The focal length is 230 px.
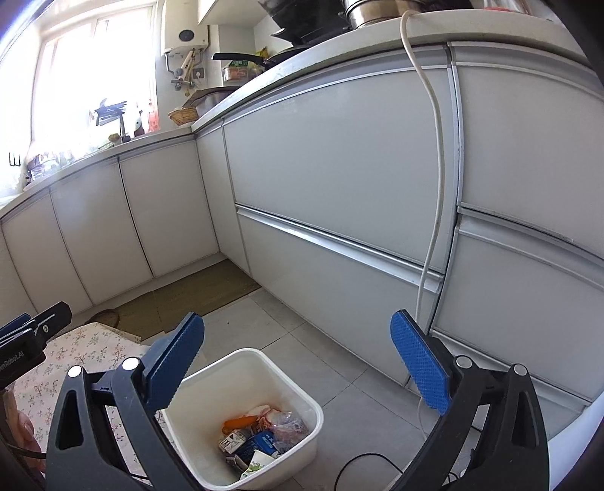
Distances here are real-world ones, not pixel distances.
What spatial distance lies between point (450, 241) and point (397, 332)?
0.245 metres

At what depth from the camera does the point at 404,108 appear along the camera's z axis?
0.821 ft

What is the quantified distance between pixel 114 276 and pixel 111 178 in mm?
483

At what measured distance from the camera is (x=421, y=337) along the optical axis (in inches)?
3.17

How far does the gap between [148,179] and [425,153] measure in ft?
3.618

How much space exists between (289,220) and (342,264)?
0.191m

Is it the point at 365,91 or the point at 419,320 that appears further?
the point at 419,320

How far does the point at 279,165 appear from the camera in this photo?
53.5cm

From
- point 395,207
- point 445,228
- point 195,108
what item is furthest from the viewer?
point 195,108

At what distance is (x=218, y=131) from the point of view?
74.2cm

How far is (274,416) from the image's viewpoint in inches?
17.27

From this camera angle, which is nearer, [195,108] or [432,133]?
[432,133]

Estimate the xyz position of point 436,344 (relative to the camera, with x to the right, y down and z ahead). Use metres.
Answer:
(0.055, 0.037, 0.075)

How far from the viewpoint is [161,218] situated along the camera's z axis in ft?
3.281

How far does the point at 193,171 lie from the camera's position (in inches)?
40.64

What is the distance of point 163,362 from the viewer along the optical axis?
2.65 inches

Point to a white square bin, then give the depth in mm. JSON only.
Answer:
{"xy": [302, 397], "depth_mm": 310}

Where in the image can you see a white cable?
[440, 189]

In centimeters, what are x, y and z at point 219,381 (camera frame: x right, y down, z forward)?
(-15.1, 25.5, 38.4)
